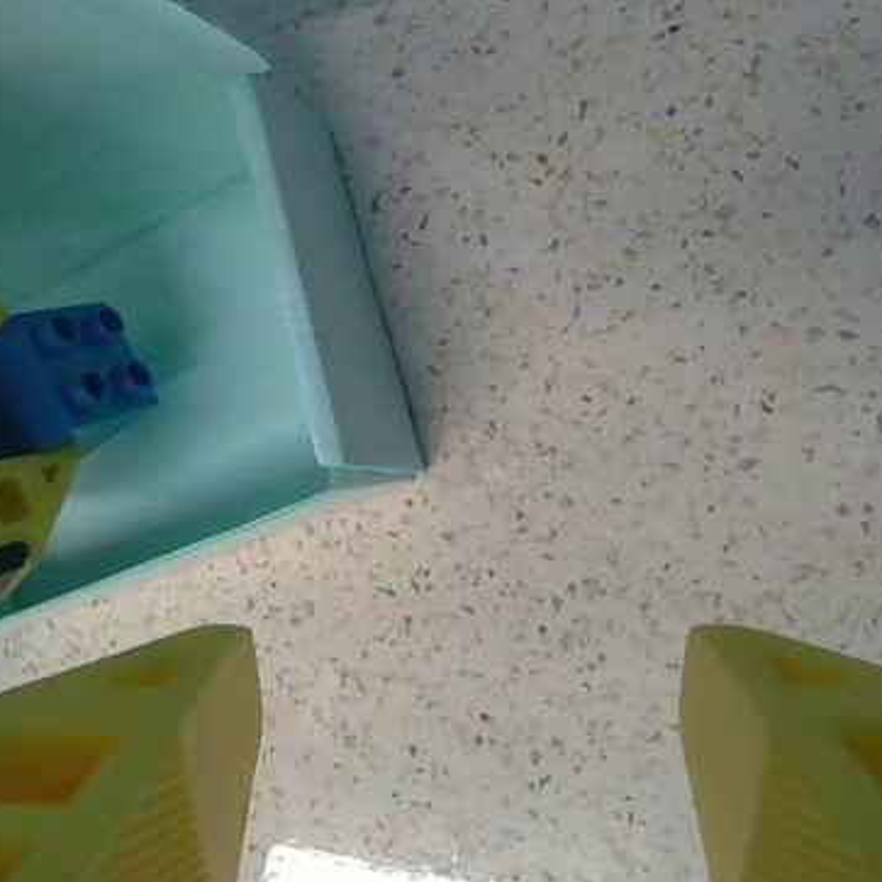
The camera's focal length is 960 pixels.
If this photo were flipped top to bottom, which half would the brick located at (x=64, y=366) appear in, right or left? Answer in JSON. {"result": "left"}
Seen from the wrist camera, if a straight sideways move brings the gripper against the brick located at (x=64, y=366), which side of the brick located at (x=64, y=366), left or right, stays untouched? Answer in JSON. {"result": "left"}
